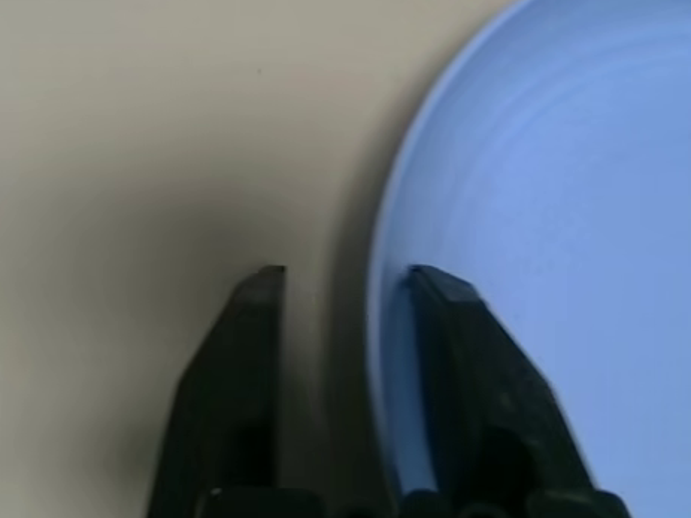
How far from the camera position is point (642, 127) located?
0.146 meters

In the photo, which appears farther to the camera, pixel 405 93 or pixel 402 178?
pixel 405 93

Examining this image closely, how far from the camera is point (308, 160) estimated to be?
145 mm

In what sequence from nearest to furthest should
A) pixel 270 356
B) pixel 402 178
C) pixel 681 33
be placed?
1. pixel 270 356
2. pixel 402 178
3. pixel 681 33

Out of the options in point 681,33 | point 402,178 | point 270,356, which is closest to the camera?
point 270,356

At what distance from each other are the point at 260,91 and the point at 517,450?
0.107 metres

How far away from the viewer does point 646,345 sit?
136 millimetres

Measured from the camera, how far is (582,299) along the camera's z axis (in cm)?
13.5

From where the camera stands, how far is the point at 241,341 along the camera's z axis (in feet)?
0.290

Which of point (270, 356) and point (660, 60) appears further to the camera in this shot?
point (660, 60)

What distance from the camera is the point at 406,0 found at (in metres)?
0.161

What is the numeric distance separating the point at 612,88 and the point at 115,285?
0.127 m

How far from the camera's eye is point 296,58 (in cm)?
15.2

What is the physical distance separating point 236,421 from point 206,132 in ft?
0.288

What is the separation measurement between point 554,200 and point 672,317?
0.038 meters

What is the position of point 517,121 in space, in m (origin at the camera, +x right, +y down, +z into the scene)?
(0.040, -0.032, 0.138)

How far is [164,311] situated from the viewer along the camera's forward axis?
0.132 m

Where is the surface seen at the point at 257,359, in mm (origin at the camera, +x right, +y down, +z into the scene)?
(-13, 15, 86)

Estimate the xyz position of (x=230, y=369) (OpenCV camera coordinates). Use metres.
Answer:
(-0.017, 0.016, 0.084)

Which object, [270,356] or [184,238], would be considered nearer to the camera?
[270,356]

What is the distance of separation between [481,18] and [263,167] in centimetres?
7.5

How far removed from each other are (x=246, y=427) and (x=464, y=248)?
0.237 ft

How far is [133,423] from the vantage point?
125mm
